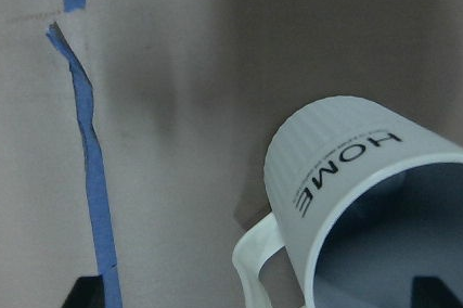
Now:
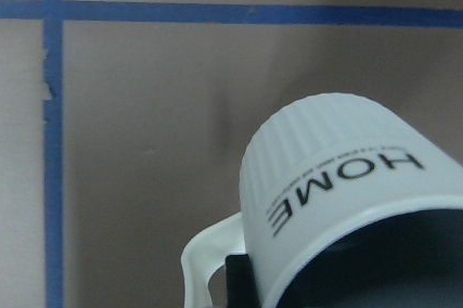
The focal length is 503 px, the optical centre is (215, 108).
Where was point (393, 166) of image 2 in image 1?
moved
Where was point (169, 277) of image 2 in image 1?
out of view
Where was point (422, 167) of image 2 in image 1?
moved
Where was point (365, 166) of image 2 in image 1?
moved
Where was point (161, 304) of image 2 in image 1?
out of view
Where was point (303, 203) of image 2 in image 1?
moved
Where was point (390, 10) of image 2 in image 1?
out of view
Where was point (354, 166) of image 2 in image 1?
moved
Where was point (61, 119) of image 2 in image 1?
out of view
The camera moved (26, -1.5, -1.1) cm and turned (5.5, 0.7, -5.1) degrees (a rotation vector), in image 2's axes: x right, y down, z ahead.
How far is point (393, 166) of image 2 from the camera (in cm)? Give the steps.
Match in image 1: it moved, so can't triangulate
Depth by eye: about 13.6 cm
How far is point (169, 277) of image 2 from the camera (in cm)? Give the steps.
Match in image 1: out of view, so can't triangulate
Depth by eye: about 28.5 cm
